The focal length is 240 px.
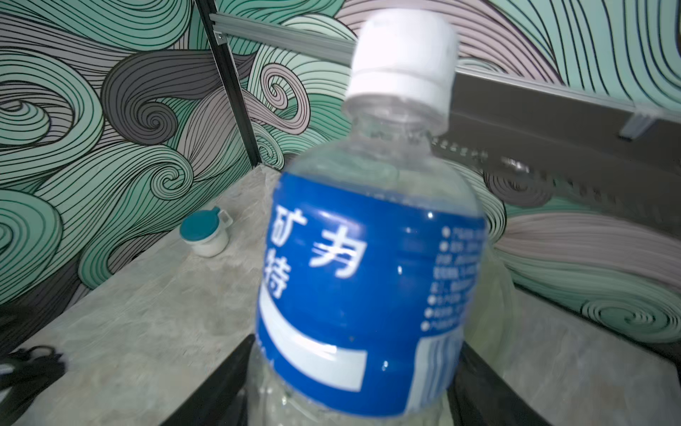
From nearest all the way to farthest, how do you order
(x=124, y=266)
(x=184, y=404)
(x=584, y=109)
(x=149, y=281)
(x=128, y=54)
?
(x=184, y=404) → (x=584, y=109) → (x=128, y=54) → (x=149, y=281) → (x=124, y=266)

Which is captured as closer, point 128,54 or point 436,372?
point 436,372

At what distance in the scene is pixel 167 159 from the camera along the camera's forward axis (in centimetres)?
62.8

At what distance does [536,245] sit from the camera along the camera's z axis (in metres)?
0.514

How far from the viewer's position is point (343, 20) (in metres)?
0.440

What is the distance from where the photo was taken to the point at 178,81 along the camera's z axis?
1.912 feet

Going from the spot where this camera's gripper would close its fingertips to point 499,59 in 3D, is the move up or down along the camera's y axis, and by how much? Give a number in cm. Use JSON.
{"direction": "up", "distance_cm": 26.1}

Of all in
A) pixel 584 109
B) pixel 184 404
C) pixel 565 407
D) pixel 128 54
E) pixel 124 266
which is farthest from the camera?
pixel 124 266

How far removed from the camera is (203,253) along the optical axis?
585 millimetres

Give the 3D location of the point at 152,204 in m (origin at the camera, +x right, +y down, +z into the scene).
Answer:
(-0.526, -0.013, 0.636)

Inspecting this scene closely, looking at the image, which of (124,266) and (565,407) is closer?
(565,407)

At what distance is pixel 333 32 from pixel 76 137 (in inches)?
21.27

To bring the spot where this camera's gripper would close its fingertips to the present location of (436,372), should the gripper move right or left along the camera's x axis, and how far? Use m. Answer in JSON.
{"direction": "right", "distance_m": 0.024}

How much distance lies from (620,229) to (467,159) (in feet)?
1.107

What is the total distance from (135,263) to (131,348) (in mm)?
201

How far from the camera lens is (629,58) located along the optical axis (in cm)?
29.5

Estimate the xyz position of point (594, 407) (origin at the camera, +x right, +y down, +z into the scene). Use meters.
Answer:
(0.423, 0.323, 0.414)

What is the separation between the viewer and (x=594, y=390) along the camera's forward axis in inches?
16.92

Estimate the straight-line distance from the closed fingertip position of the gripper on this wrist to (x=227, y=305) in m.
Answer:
0.526

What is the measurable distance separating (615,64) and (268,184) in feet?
2.527

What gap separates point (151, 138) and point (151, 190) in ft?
0.412

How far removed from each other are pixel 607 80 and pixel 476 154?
0.203 meters

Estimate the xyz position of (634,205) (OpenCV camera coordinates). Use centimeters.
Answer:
(30.7, -0.4, 25.8)

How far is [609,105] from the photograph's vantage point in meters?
0.303

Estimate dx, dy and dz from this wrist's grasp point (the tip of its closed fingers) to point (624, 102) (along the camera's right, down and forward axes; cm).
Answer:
(34.8, -17.8, 20.8)

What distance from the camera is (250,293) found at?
1.774 feet

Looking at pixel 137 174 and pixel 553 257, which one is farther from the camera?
pixel 137 174
